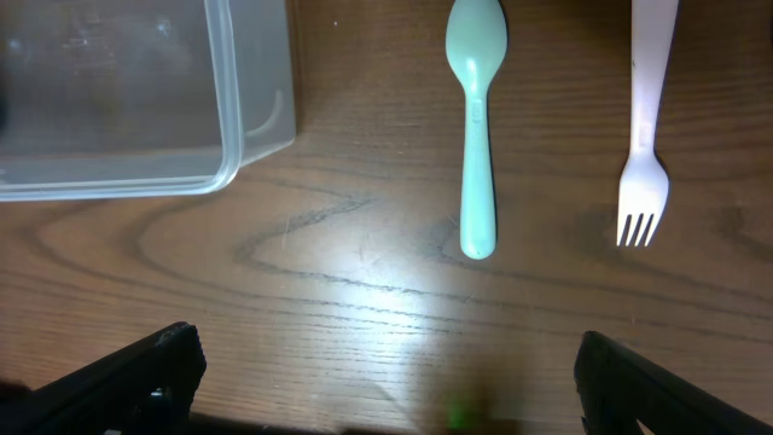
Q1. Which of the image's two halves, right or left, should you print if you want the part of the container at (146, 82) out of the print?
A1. right

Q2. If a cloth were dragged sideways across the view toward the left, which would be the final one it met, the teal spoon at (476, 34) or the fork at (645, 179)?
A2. the teal spoon

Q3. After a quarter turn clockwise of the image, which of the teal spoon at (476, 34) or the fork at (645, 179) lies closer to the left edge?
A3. the fork

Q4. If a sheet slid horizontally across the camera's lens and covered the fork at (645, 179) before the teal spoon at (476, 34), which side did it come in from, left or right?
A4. right

